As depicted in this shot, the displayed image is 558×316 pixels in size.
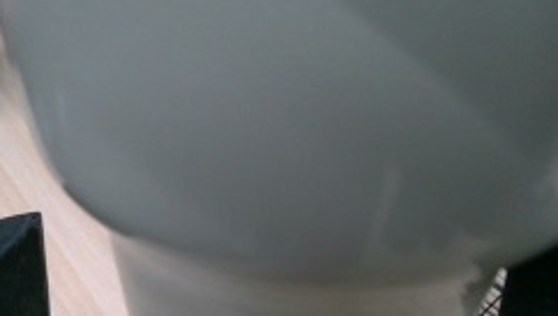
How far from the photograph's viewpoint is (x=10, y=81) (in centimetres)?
40.6

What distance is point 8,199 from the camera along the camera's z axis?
0.28m

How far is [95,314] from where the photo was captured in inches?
8.63

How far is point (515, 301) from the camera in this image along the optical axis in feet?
0.29

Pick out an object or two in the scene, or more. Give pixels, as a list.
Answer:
- tumbler (312,206)

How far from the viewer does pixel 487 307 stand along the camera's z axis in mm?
233

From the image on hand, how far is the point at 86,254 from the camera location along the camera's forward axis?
0.25 metres

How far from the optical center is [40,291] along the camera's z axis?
82mm

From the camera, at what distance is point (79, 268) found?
241mm
